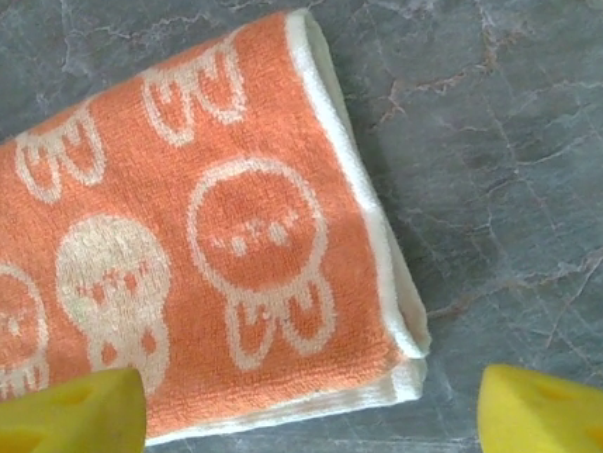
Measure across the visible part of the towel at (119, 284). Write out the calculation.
Real size ≈ 11.8 cm
Endpoints: (57, 115), (175, 436)
Size in the image = sqrt((175 - 57)^2 + (436 - 115)^2) = 342 px
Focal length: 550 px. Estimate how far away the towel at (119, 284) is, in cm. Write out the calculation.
Depth = focal length * real size / size in the image = 550 * 11.8 / 342 = 19.0 cm
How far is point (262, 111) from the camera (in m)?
0.17
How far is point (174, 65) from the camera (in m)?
0.18
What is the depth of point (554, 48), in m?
0.15
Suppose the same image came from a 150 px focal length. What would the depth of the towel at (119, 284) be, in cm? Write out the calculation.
Depth = focal length * real size / size in the image = 150 * 11.8 / 342 = 5.2 cm
